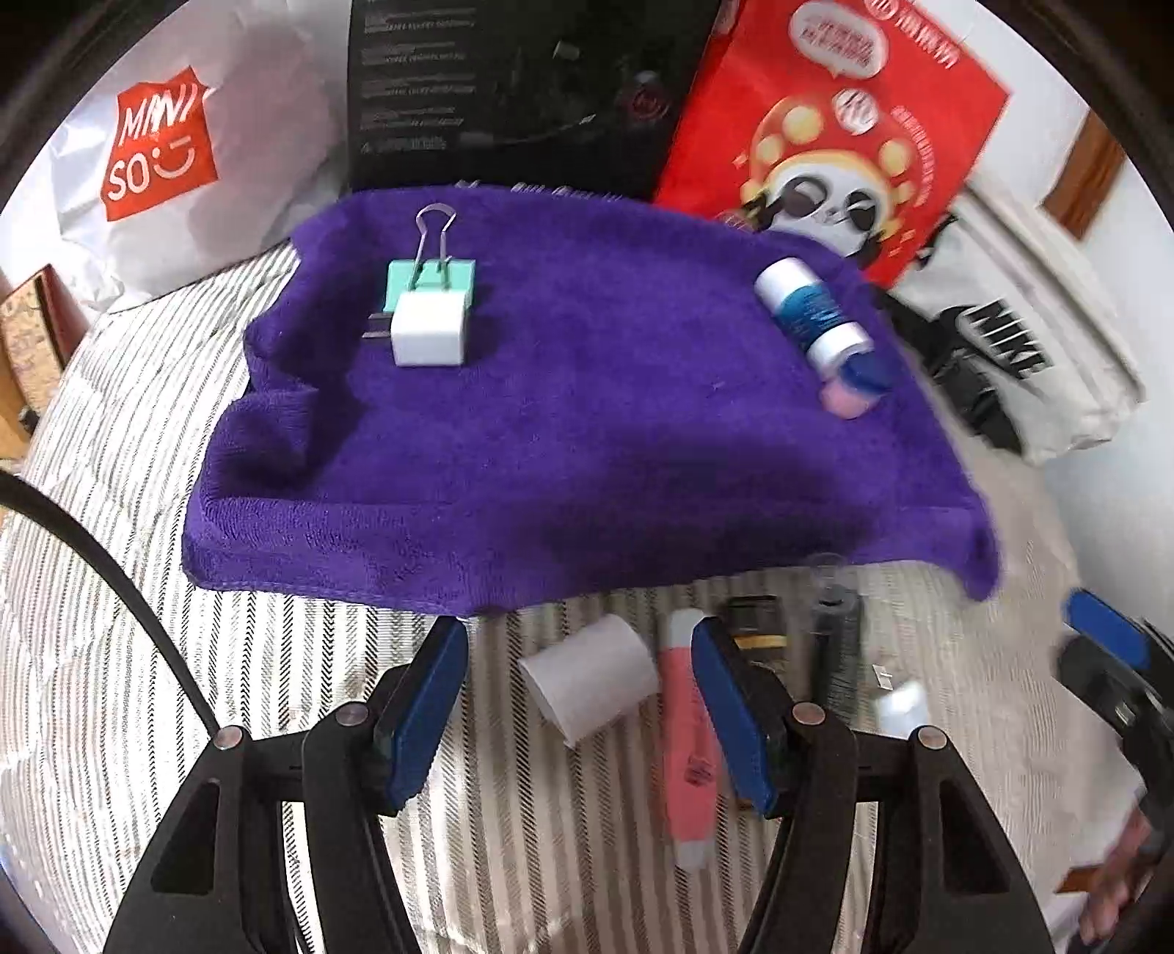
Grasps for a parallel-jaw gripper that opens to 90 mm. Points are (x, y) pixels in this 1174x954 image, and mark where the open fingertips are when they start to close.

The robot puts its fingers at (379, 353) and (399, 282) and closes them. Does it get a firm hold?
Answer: No

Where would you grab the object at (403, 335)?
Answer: [[373, 346], [491, 342]]

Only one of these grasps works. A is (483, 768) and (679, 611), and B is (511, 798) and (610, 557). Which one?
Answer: A

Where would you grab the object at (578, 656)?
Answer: [[508, 725], [655, 636]]

